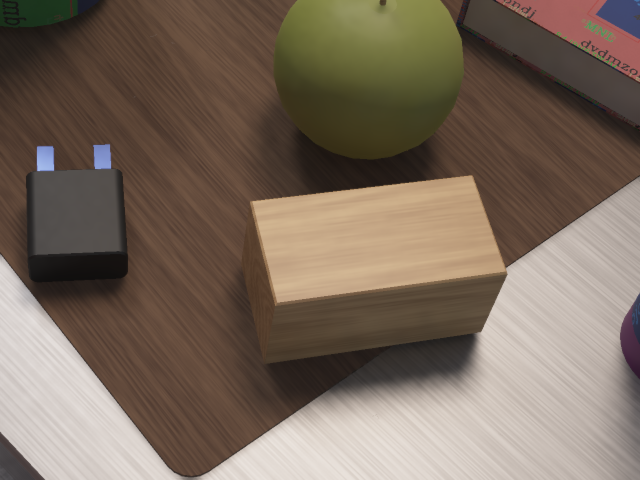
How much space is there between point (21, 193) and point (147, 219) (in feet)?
0.166

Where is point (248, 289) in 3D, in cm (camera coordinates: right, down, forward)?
(-2.7, 1.9, 50.3)

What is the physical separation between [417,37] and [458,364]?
125mm

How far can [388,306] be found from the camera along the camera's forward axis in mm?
474

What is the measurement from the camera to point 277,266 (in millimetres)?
463

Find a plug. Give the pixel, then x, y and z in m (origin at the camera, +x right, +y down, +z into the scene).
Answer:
(76,220), at (-0.091, -0.007, 0.493)

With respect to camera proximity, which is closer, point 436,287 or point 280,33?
point 436,287

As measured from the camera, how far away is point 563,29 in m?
0.569

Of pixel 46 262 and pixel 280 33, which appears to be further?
pixel 280 33

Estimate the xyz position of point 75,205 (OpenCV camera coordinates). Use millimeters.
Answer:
(-92, -13, 496)

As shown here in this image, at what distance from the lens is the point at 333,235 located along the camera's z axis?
0.473 m

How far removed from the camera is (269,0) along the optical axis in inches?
23.33

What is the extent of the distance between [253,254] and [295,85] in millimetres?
72

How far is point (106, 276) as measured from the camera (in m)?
0.500

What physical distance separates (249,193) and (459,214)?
0.093 m

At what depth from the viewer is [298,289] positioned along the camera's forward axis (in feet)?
1.505

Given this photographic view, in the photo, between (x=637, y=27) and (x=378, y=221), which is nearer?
(x=378, y=221)

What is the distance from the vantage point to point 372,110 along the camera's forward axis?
19.69 inches
